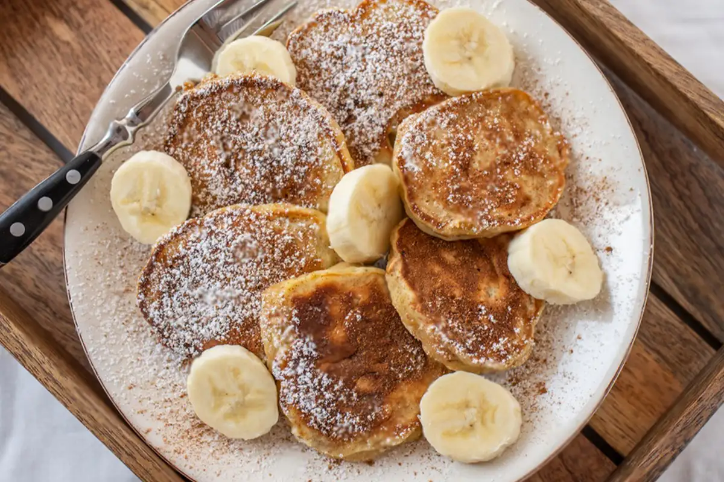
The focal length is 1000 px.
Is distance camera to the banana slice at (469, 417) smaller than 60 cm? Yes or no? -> yes
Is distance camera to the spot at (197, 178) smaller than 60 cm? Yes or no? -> yes
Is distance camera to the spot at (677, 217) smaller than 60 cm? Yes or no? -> yes
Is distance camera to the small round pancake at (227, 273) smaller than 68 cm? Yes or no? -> yes
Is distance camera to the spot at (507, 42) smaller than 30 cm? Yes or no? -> no
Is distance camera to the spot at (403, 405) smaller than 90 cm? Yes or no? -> yes
